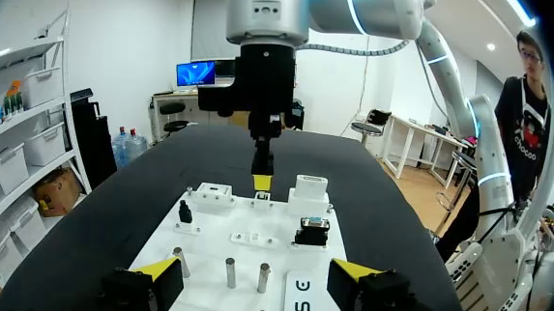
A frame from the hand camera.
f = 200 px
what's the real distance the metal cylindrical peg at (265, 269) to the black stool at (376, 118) About 206.3 centimetres.
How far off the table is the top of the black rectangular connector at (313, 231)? About 5.0 centimetres.
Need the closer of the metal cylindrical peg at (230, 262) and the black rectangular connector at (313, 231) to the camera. The metal cylindrical peg.
